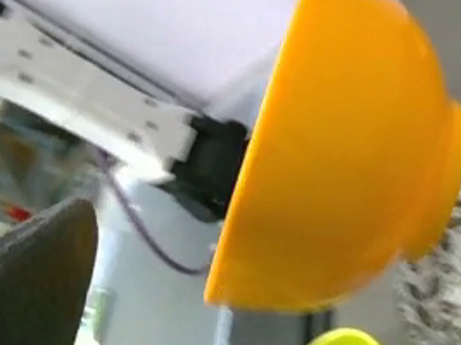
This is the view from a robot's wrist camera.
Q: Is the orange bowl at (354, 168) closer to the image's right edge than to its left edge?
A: Yes.
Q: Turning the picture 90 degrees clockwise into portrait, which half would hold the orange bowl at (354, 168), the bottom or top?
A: Bottom.
